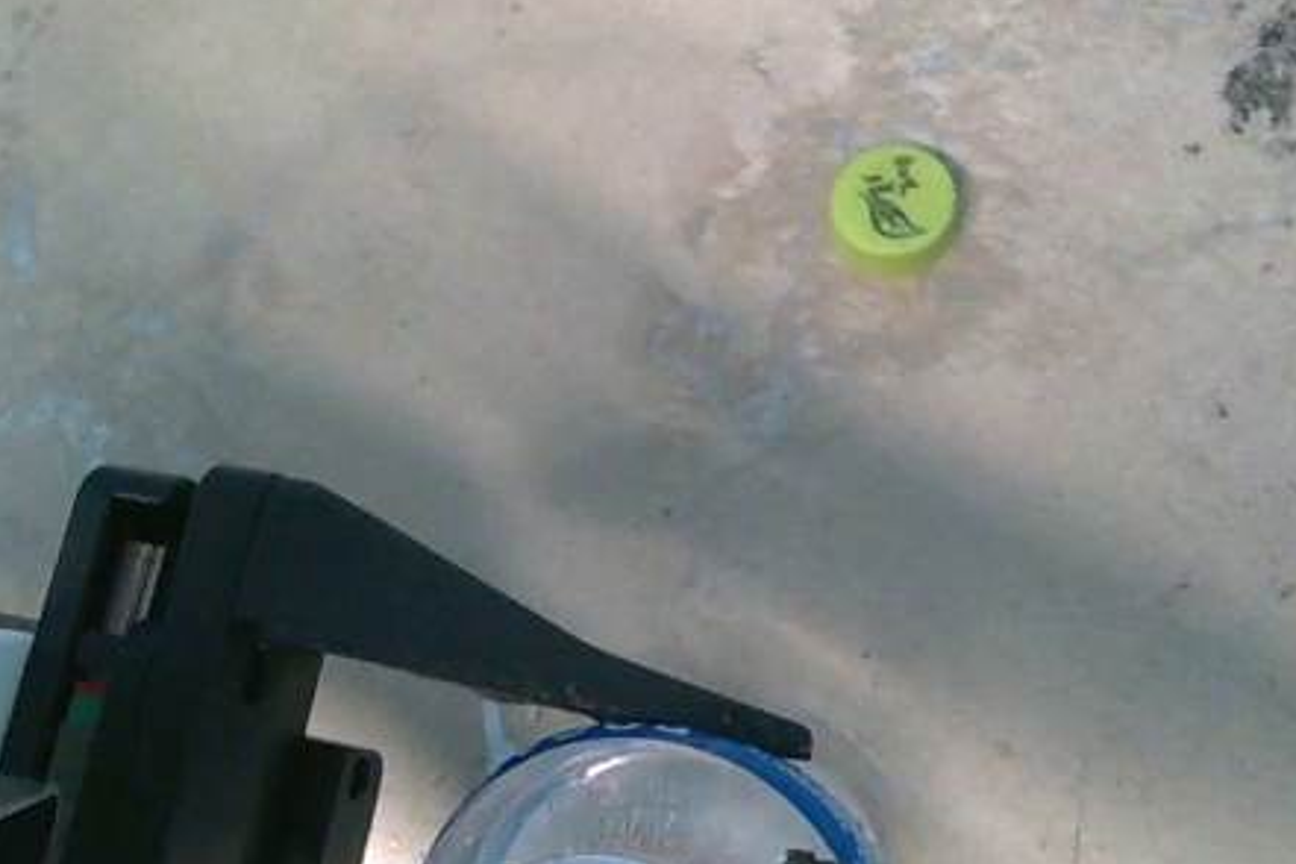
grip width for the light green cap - 30 millimeters
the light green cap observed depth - 270 millimeters
